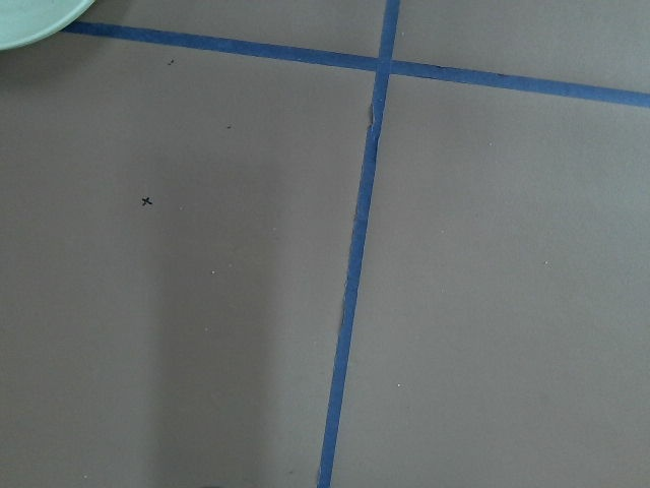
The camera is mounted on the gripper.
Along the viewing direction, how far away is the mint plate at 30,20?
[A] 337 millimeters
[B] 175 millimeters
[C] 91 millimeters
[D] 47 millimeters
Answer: A
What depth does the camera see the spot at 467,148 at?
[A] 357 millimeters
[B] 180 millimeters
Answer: A
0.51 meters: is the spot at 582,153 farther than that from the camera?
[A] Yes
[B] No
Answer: B
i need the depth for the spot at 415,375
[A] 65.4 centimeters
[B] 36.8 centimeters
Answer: B
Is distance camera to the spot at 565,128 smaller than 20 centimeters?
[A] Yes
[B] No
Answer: B
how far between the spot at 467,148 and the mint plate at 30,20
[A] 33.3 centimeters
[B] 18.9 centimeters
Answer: A
